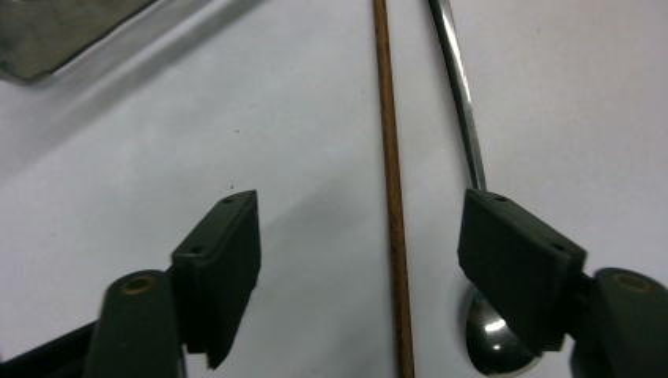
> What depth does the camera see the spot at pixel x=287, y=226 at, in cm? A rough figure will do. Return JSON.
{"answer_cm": 14}
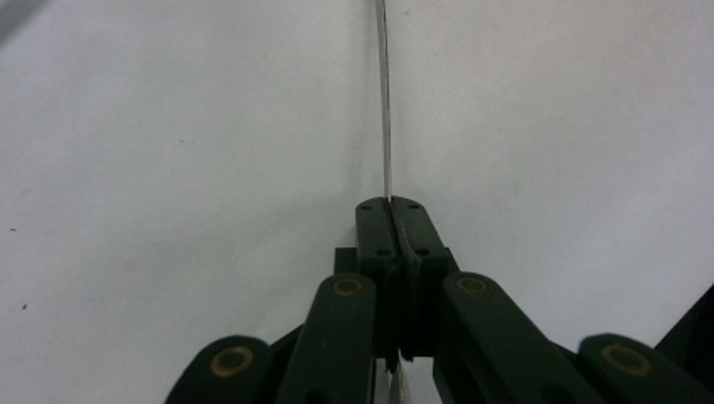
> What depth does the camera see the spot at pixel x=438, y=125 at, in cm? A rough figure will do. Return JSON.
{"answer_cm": 12}
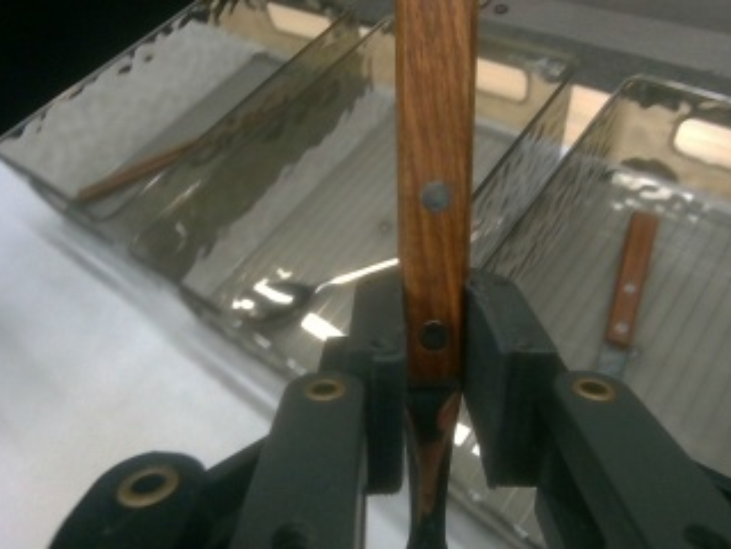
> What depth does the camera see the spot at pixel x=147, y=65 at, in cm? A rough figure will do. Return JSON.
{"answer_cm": 44}
